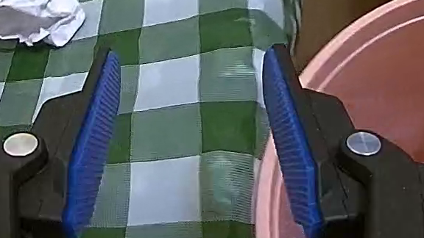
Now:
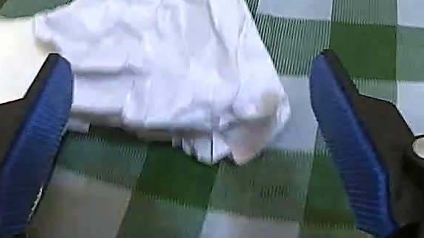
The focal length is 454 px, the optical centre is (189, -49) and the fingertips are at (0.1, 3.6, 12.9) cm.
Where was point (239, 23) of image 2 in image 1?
out of view
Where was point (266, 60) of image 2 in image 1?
out of view
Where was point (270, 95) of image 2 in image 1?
[73, 10]
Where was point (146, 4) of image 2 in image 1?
out of view
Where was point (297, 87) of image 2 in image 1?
[88, 5]
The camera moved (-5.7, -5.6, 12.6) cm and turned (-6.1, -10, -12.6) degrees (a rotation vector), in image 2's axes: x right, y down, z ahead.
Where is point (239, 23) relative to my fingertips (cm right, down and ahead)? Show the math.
Match in image 1: out of view, so can't triangulate
Depth by eye ≈ 16.6 cm
Right of the camera = (x - centre x) · depth / focal length = (239 - 189) · 16.6 / 454 = 1.8 cm
Down from the camera = (y - centre y) · depth / focal length = (23 - (-49)) · 16.6 / 454 = 2.6 cm
Offset = (right, down, depth) - fingertips = (1.8, 2.6, 16.6) - (0.1, 3.6, 12.9) = (1.7, -1.0, 3.7) cm
If I closed now, would that point be between the fingertips? no
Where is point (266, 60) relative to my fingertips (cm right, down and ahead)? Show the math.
Match in image 1: out of view, so can't triangulate
Depth by eye ≈ 15.7 cm
Right of the camera = (x - centre x) · depth / focal length = (266 - 189) · 15.7 / 454 = 2.7 cm
Down from the camera = (y - centre y) · depth / focal length = (60 - (-49)) · 15.7 / 454 = 3.8 cm
Offset = (right, down, depth) - fingertips = (2.7, 3.8, 15.7) - (0.1, 3.6, 12.9) = (2.6, 0.2, 2.8) cm
If I closed now, would that point be between the fingertips? no
